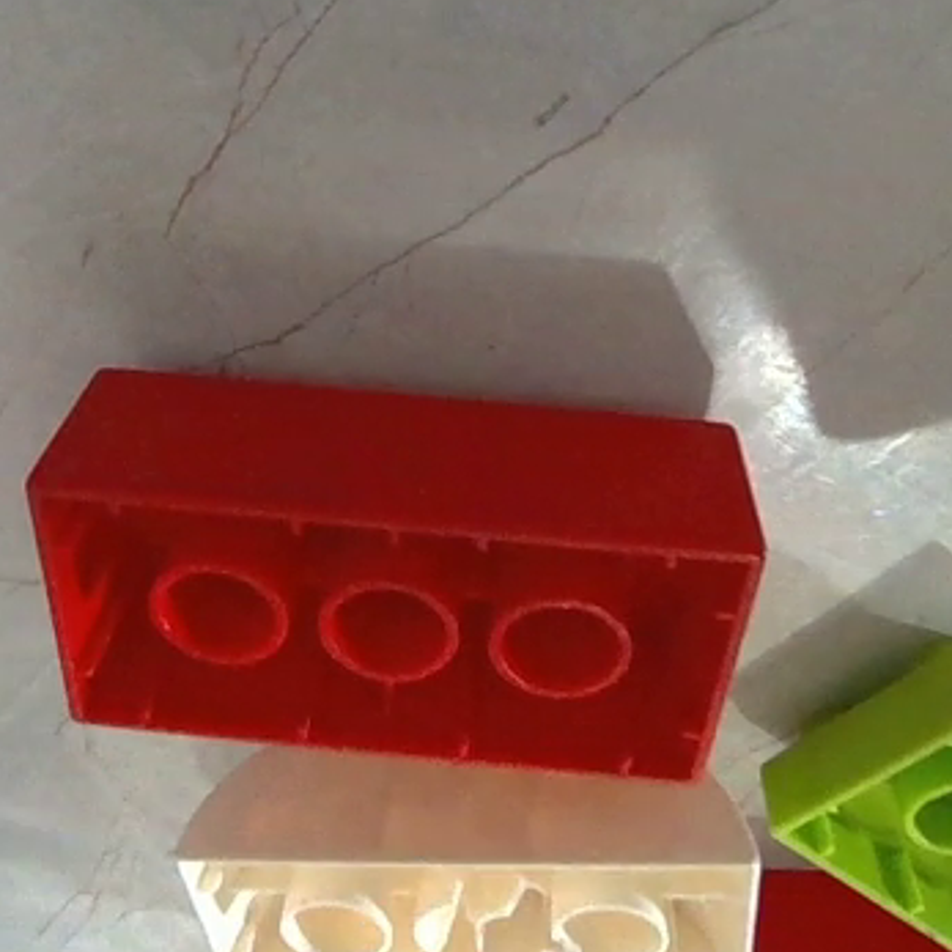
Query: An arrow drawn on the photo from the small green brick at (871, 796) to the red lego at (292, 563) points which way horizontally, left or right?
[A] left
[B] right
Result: A
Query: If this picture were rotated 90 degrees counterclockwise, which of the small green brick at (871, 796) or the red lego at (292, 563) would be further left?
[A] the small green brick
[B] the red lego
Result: B
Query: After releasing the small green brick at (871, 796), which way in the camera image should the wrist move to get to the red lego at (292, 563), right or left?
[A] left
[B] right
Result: A
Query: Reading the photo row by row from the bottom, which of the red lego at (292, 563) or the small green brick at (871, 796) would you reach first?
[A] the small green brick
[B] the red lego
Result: A
